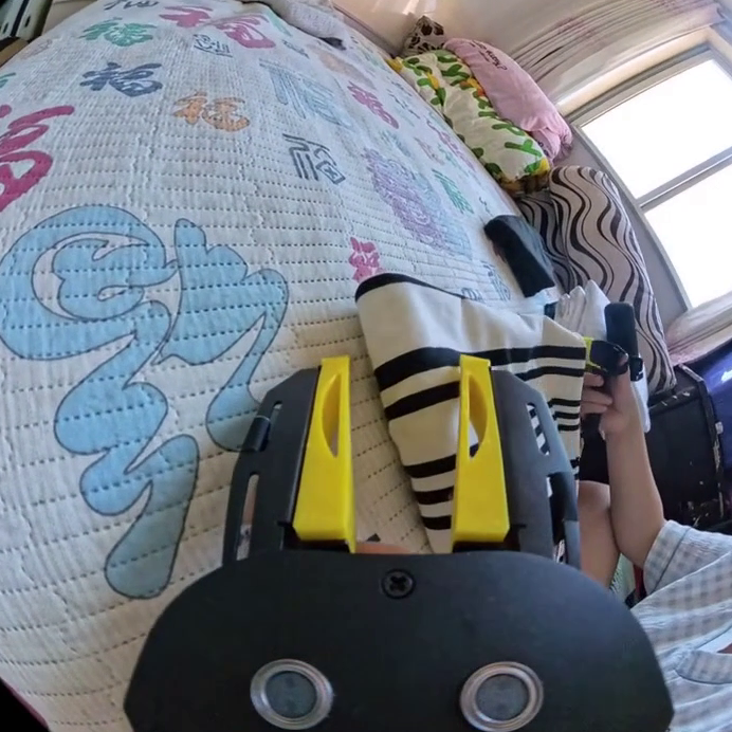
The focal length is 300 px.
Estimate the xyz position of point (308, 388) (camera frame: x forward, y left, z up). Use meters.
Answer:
(0.104, 0.020, -0.008)

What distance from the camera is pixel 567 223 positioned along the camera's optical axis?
3.380ft

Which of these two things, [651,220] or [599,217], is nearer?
[599,217]

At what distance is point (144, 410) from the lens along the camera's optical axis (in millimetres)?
117

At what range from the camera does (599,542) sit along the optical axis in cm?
36.7

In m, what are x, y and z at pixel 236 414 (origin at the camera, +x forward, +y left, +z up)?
(0.145, 0.067, -0.025)

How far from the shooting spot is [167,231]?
0.484 ft

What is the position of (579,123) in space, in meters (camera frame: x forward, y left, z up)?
(1.304, -1.465, 1.745)

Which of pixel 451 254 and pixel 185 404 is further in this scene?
pixel 451 254

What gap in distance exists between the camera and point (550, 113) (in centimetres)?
102.2

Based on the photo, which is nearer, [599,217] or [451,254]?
[451,254]

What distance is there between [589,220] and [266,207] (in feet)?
4.52

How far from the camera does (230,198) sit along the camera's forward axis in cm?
18.0

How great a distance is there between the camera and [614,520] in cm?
36.9

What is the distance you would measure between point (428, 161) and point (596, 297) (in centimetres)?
44.0

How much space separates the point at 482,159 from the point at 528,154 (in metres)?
0.23

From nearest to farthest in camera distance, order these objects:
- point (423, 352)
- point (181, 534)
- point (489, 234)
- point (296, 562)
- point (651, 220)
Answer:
point (296, 562)
point (181, 534)
point (423, 352)
point (489, 234)
point (651, 220)

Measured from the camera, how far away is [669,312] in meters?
1.06

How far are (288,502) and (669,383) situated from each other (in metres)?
1.38

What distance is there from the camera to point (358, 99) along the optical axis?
1.378 ft

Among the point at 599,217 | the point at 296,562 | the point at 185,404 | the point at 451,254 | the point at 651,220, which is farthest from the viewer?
the point at 651,220

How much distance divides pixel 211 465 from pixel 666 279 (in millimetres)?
2043

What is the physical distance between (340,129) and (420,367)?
0.35 meters
